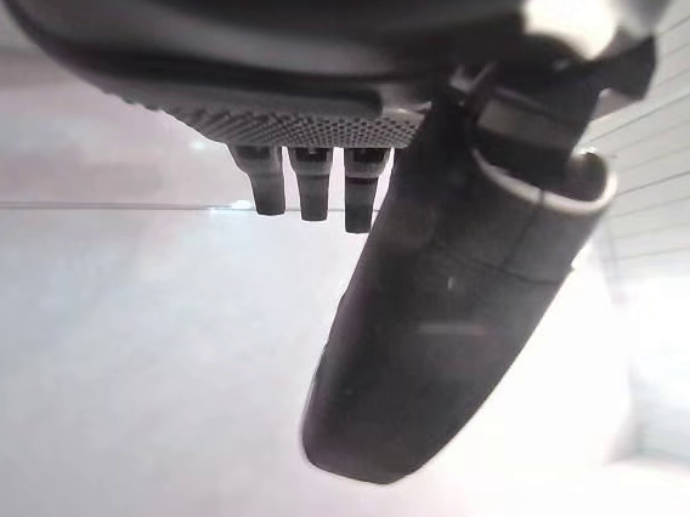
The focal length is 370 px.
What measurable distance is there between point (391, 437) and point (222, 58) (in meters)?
0.075

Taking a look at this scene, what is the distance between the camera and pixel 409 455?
0.257 ft

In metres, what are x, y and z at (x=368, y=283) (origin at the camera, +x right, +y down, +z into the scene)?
(0.005, 0.005, 0.071)

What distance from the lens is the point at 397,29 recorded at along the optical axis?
4.7 cm

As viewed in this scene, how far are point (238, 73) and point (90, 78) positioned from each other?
0.074 ft

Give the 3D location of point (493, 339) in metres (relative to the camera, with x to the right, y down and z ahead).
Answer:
(0.026, 0.014, 0.064)

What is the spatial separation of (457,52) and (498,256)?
0.096 feet

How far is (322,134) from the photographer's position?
0.080m

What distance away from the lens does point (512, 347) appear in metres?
0.065

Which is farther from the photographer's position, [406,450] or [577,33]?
[406,450]

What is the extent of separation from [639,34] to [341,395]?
0.254 feet

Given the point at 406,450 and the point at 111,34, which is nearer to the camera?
the point at 111,34

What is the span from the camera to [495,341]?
2.52 inches

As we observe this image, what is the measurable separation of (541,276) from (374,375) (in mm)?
37

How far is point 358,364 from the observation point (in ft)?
0.247

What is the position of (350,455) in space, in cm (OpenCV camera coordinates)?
(0.1, 4.6, 8.3)

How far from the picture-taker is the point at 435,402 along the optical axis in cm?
7.2

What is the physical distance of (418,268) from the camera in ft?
0.202

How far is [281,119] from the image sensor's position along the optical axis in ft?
0.228

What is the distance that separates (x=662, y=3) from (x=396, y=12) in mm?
33

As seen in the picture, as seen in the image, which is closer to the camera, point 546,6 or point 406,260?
point 546,6
